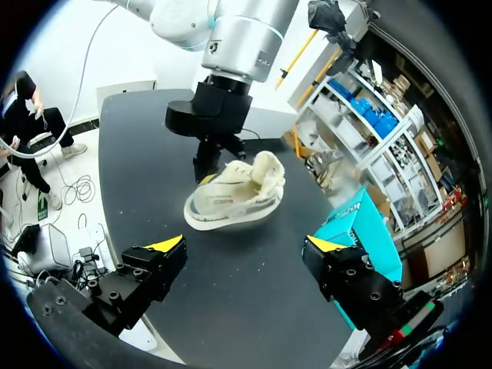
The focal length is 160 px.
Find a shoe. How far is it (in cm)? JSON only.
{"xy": [247, 191], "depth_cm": 36.6}
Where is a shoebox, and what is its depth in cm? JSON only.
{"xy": [356, 223], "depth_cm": 50.3}
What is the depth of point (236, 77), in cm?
17.2
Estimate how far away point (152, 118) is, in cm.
42.8
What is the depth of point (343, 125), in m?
1.767
